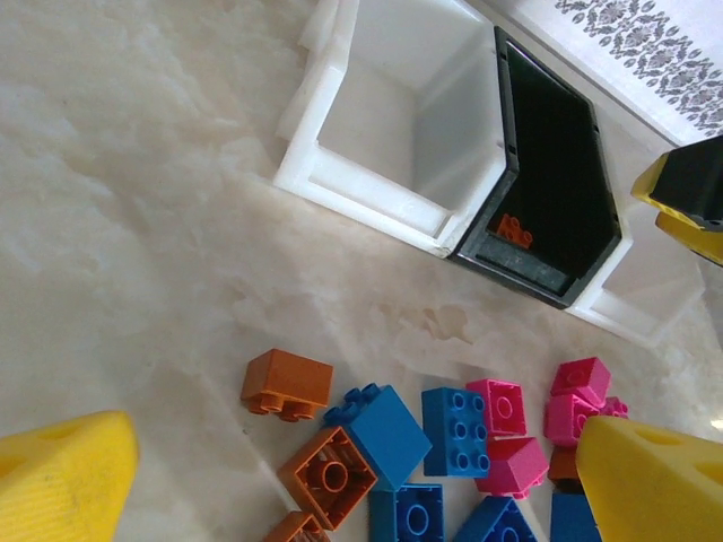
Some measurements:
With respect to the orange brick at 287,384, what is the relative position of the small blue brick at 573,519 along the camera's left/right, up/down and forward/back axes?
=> Right: 16.8 centimeters, then down: 10.8 centimeters, then forward: 8.5 centimeters
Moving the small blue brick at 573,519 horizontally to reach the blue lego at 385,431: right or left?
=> Left
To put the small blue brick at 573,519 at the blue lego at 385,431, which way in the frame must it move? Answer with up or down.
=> Up
